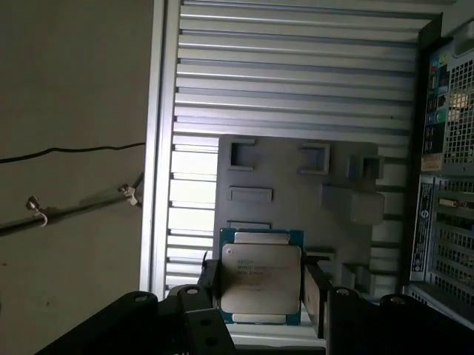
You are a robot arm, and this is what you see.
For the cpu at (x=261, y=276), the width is 0.043 meters.
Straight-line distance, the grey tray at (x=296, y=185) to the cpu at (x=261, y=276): 0.256 meters.
